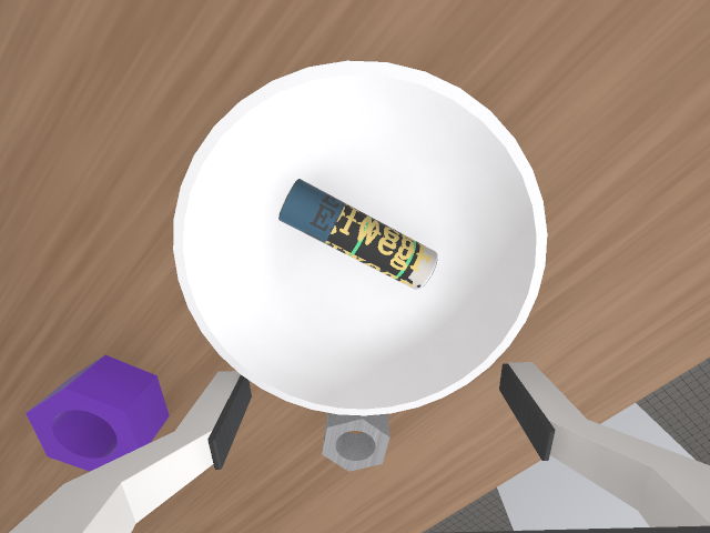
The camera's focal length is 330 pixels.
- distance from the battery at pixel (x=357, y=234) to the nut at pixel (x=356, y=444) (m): 0.099
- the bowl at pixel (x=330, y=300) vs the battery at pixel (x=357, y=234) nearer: battery
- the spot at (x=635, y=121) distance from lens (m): 0.103
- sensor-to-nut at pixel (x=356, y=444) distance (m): 0.145
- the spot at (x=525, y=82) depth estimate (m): 0.100
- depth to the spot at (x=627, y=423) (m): 1.216
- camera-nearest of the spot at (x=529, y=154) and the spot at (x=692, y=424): spot at (x=529, y=154)
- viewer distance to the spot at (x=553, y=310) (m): 0.126
